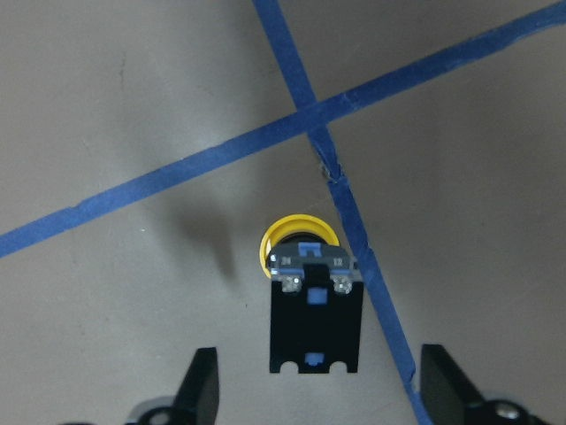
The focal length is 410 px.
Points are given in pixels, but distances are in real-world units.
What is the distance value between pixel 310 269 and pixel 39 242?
14.2cm

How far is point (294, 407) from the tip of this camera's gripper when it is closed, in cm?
8.1

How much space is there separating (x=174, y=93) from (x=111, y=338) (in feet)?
0.416

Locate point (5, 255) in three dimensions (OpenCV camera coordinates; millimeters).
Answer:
(-135, 20, 197)

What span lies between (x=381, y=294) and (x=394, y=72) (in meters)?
0.109

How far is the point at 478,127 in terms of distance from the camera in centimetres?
19.4

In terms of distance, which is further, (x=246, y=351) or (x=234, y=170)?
(x=246, y=351)

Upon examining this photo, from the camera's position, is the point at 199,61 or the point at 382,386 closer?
the point at 199,61

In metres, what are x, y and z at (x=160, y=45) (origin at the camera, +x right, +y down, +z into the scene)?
(-0.055, -0.074, 0.179)

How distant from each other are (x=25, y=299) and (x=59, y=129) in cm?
8.7

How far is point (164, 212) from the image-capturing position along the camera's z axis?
19.6 centimetres

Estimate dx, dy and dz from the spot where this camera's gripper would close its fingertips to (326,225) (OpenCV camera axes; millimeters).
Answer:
(7, -52, 36)

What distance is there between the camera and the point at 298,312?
12.9cm

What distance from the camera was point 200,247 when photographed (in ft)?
0.659

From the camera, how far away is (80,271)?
201 mm

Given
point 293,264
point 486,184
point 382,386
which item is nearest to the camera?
point 293,264

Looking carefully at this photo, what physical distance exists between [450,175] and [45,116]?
190mm

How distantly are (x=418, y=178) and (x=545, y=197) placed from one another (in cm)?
6.6

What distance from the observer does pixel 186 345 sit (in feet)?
0.698

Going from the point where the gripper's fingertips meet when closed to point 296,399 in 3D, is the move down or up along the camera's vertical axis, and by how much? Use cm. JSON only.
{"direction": "down", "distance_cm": 4.4}

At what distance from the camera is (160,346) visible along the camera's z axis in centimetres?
21.2

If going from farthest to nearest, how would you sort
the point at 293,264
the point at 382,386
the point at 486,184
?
the point at 382,386 > the point at 486,184 > the point at 293,264

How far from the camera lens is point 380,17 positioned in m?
0.181

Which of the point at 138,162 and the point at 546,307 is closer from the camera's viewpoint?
the point at 138,162

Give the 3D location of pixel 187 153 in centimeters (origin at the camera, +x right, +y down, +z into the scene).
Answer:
(-4.5, -2.8, 19.0)

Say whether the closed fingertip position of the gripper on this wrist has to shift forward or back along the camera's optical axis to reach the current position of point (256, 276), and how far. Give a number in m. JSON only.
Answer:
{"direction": "forward", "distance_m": 0.046}

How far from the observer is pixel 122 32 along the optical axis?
0.582 feet
